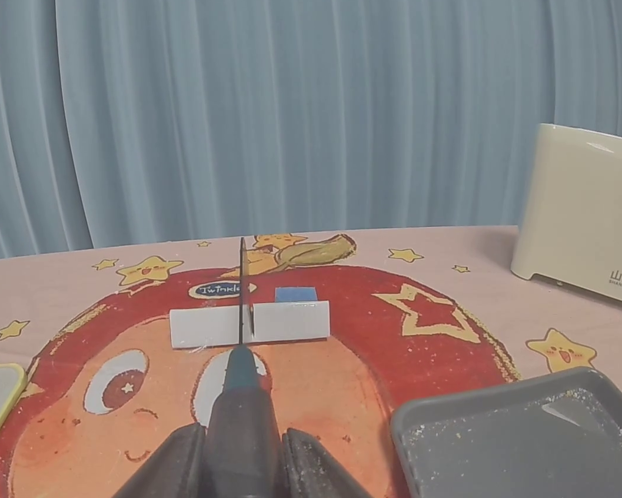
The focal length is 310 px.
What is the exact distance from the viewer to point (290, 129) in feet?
2.80

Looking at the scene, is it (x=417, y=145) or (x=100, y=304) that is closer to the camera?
(x=100, y=304)

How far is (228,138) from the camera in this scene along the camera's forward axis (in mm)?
840

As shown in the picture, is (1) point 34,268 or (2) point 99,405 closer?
(2) point 99,405

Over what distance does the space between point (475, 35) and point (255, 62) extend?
68.1 centimetres

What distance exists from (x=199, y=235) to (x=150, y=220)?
0.543 feet

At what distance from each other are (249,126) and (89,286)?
2.266ft

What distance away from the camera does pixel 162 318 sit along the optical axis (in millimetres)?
239

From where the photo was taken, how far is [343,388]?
176mm

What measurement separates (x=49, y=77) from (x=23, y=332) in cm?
91.8

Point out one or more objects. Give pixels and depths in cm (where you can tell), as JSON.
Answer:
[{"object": "toaster", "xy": [617, 216]}, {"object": "knife", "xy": [240, 378], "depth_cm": 9.6}, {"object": "grey tray-like plate", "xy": [531, 484]}]

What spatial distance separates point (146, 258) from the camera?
1.207ft

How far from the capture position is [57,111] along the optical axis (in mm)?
697

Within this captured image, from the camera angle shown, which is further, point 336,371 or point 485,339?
point 485,339

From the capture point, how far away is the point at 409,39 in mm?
784

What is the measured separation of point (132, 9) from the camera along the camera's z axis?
654 mm

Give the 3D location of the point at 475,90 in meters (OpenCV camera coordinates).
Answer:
(0.529, -0.491, 0.876)

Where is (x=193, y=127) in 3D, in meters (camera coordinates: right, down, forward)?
(-0.331, -0.365, 0.827)
